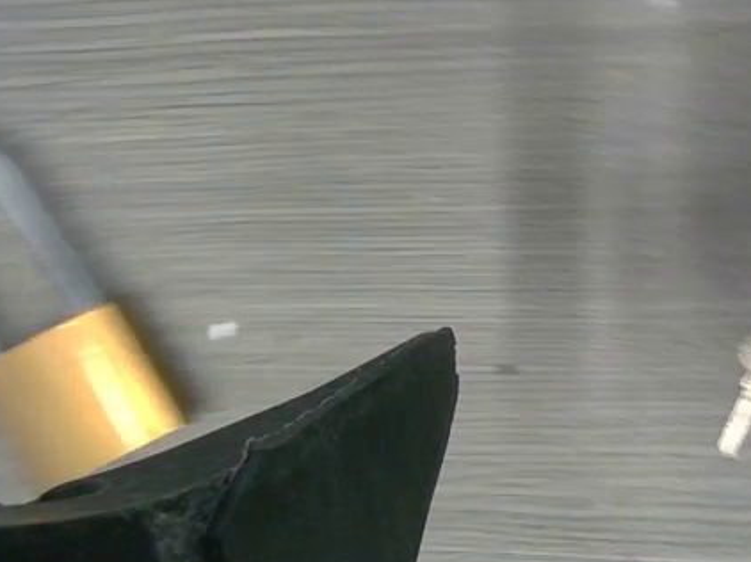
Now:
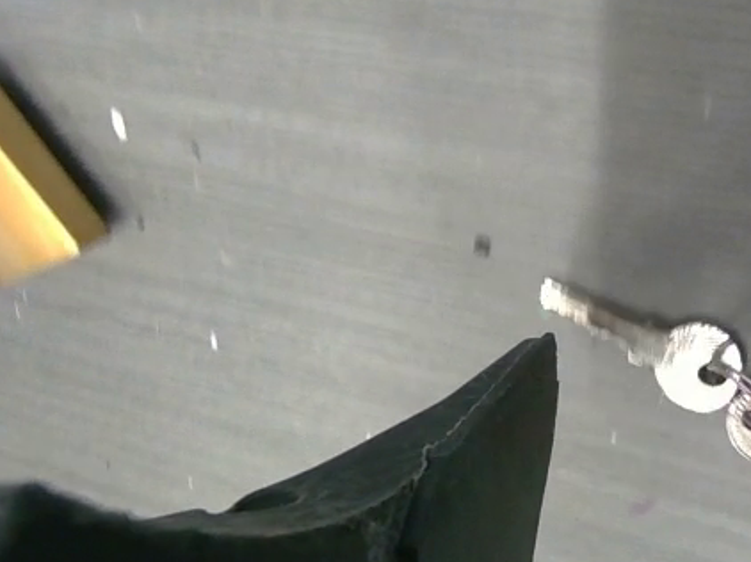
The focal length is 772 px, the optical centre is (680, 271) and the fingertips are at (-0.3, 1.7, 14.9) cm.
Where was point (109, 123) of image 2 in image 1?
[215, 329]
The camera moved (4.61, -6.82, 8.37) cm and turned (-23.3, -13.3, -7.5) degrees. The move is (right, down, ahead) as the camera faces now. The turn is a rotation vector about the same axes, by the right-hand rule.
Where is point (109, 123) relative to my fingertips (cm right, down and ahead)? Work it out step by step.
Match in image 1: (215, 329)
Lens distortion: small
Without the rotation = (215, 329) rotated by (23.3, 13.3, 7.5) degrees = (429, -34)
Parallax in x = 429 - 109 = 320 px
Pixels from centre = 429 - 680 = -251 px
Depth = (focal length · move right - pixels from centre · move ahead) / parallax = (772 · 4.61 - (-251) · 8.37) / 320 = (3558.92 - (-2100.87)) / 320 = 5659.79 / 320 = 17.7 cm
Right of the camera ≈ -13.3 cm
Down from the camera ≈ -3.4 cm
From the fingertips = (right, down, depth) - fingertips = (-13.3, -3.4, 17.7) - (-0.3, 1.7, 14.9) = (-13.0, -5.1, 2.8) cm
Between the fingers? no
